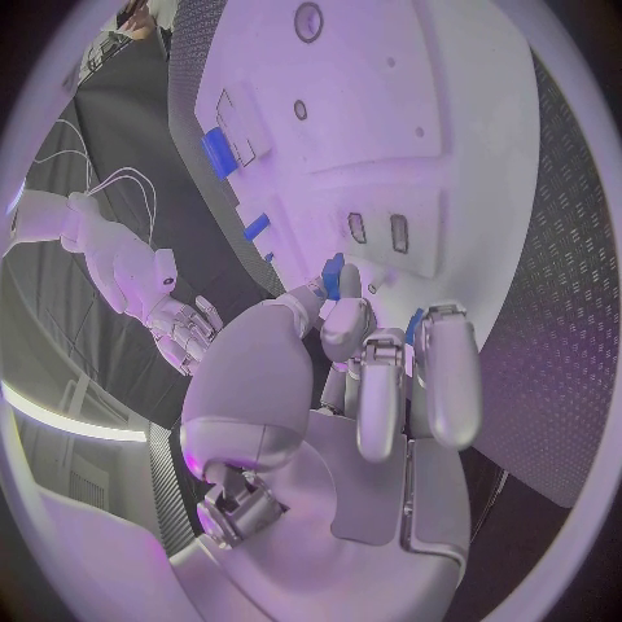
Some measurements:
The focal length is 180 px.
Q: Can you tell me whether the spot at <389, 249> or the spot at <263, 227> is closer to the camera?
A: spot at <389, 249>
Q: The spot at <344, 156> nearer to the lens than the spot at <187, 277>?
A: yes
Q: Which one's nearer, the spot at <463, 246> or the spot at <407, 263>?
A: spot at <463, 246>
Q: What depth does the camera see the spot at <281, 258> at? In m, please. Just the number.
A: 0.282
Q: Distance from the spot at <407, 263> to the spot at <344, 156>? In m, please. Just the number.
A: 0.076
